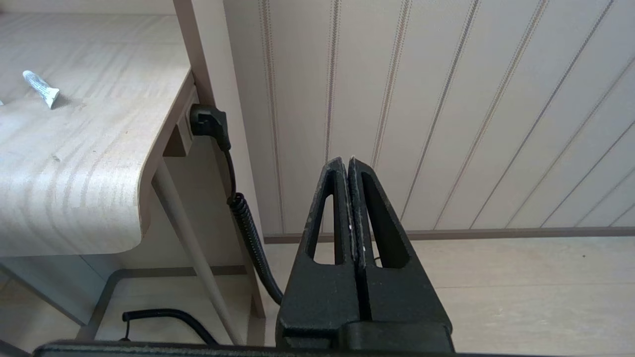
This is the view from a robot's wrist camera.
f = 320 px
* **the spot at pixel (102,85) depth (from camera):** 0.311 m
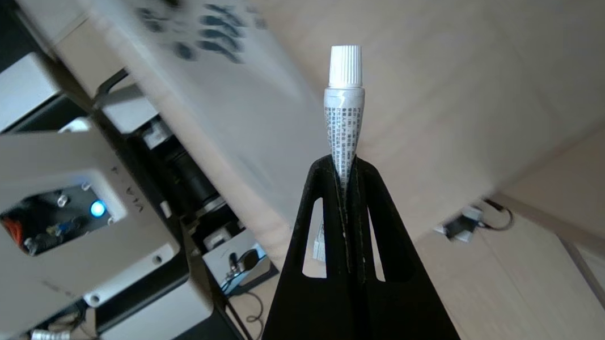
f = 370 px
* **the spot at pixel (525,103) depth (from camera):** 0.267 m
